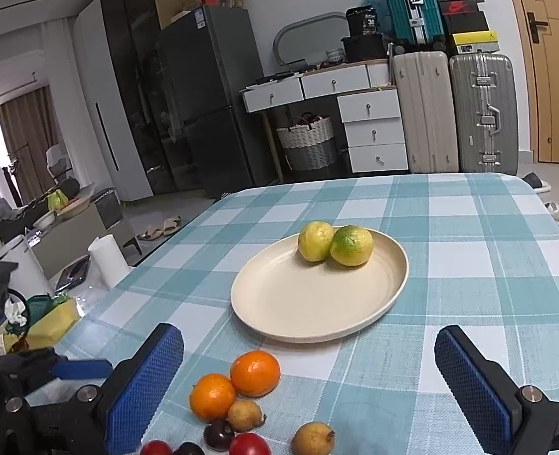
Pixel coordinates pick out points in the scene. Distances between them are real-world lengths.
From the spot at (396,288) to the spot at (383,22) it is 1.89 meters.
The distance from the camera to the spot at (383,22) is 1.53 meters.
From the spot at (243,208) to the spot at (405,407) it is 0.57 meters.
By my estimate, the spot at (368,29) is 1.53 meters from the camera.
